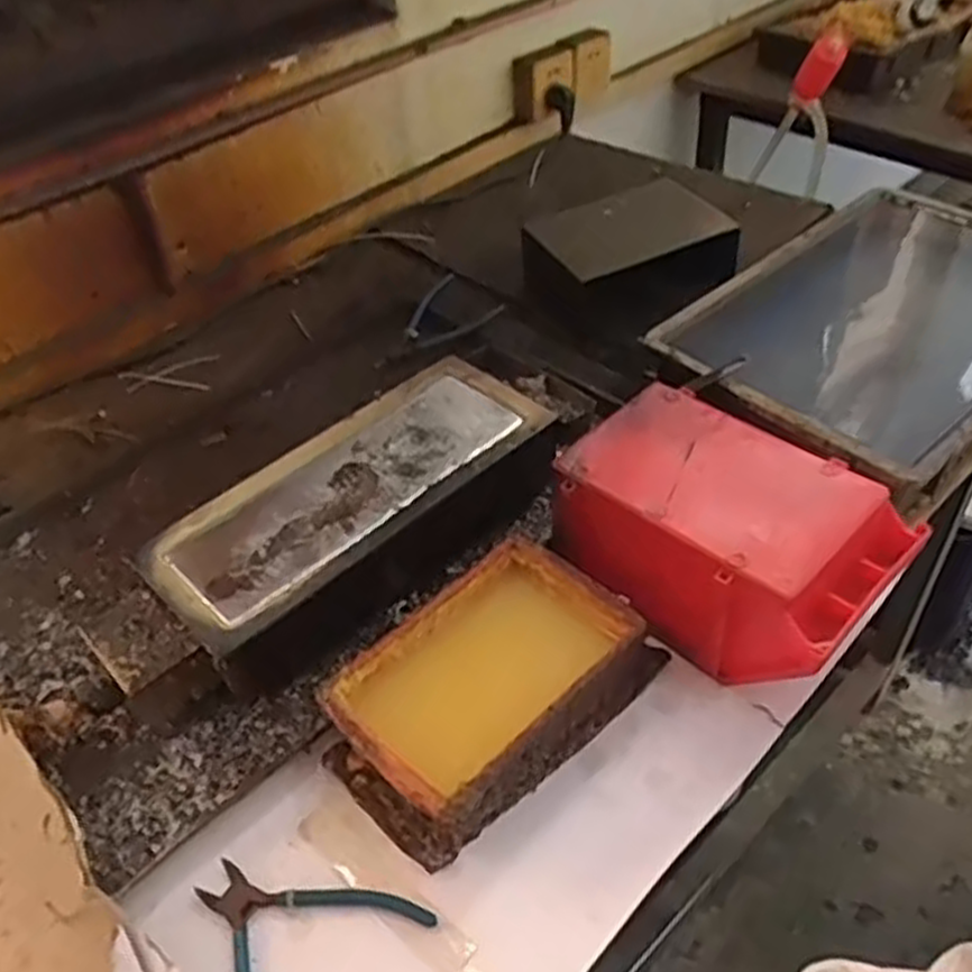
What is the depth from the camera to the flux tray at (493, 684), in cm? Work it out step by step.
Edges: (357, 803), (603, 587)
True span parallel to the image plane ≈ 23.1 cm
Span in pixels = √((603 − 357)² + (803 − 587)²) = 327 px
Focal length ≈ 870 px
Distance from the camera = focal length × true span / span in pixels = 870 × 23.1 / 327 = 61.5 cm
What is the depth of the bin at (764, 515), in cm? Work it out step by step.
Edges: (596, 426), (844, 637)
True span parallel to the image plane ≈ 24.5 cm
Span in pixels = √((844 − 596)² + (637 − 426)²) = 326 px
Distance from the camera = focal length × true span / span in pixels = 870 × 24.5 / 326 = 65.4 cm
